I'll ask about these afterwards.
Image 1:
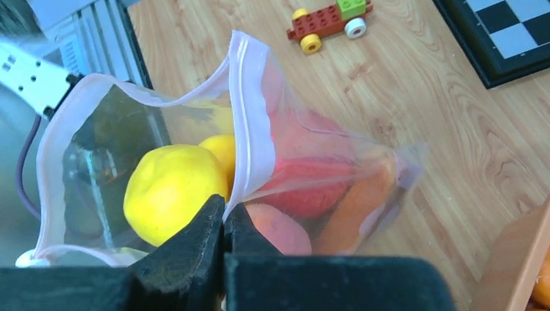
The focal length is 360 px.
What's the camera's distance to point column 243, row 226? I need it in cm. 10.6 centimetres
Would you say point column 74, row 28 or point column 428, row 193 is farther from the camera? point column 74, row 28
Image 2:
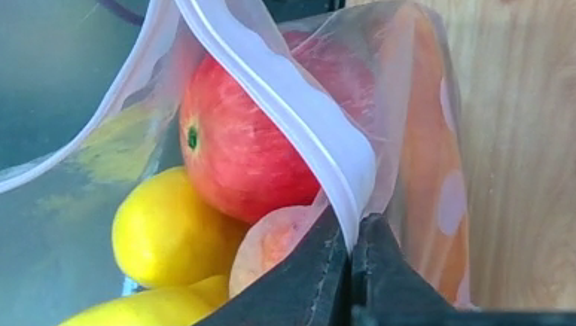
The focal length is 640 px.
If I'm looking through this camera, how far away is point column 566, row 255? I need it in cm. 38.1 centimetres
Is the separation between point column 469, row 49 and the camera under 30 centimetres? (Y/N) N
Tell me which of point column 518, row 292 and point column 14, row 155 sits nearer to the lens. point column 518, row 292
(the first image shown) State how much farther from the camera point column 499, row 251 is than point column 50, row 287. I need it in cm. 33.3 centimetres
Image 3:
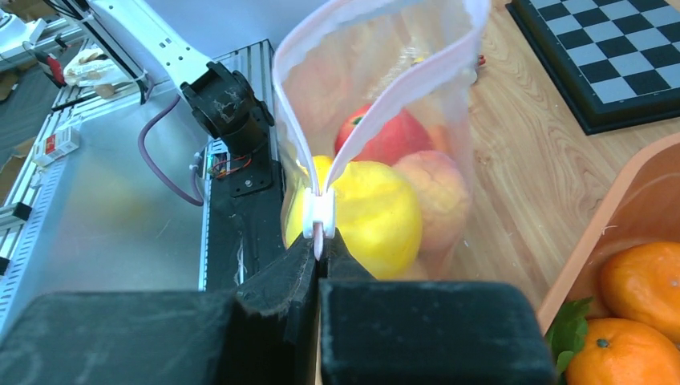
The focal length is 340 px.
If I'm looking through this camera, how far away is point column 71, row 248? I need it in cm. 57.2 centimetres
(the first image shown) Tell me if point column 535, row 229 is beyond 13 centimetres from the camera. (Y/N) Y
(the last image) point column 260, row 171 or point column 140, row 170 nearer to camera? point column 260, row 171
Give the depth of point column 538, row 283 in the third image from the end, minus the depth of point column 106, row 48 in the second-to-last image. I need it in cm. -19.8 centimetres
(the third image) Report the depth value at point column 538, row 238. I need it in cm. 38.1 centimetres
